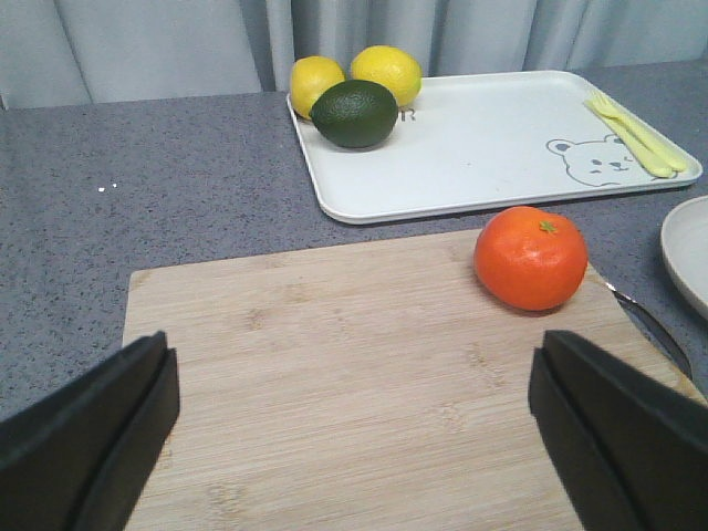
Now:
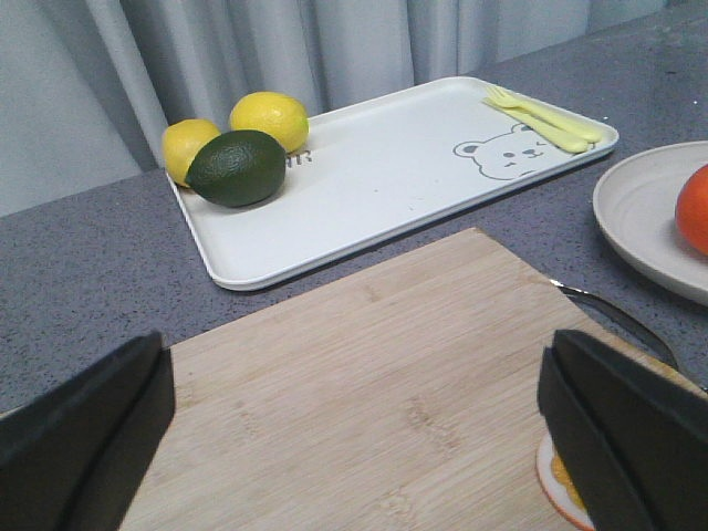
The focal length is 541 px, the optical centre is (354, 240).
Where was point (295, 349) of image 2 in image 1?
[385, 281]
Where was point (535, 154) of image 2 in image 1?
[621, 168]
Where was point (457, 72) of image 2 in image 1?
[566, 66]
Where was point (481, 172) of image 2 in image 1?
[568, 171]
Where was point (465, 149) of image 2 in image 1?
[557, 146]
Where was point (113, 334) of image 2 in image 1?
[235, 229]
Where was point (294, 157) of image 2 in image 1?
[400, 113]
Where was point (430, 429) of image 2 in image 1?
[484, 369]
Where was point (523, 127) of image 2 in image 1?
[616, 139]
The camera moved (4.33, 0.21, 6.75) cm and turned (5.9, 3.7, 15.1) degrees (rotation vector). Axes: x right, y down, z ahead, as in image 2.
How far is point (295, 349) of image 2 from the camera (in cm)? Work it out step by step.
Match in image 1: (385, 281)
Lens distortion: small
Corrected for the turn = (385, 281) rotated by (-5.9, -3.7, -15.1) degrees = (368, 332)
Disparity in x = 368 - 295 = 73 px
Pixels from centre = 368 - 354 = 14 px
Depth = (focal length * move right - pixels from centre * move ahead) / disparity = (541 * 4.33 - 14 * 6.75) / 73 = (2342.53 - 94.5) / 73 = 2248.03 / 73 = 30.8 cm
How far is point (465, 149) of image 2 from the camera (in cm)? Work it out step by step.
Match in image 1: (557, 146)
Lens distortion: small
Corrected for the turn = (557, 146) rotated by (-5.9, -3.7, -15.1) degrees = (492, 160)
Disparity in x = 492 - 465 = 27 px
Pixels from centre = 492 - 354 = 138 px
Depth = (focal length * move right - pixels from centre * move ahead) / disparity = (541 * 4.33 - 138 * 6.75) / 27 = (2342.53 - 931.5) / 27 = 1411.03 / 27 = 52.3 cm
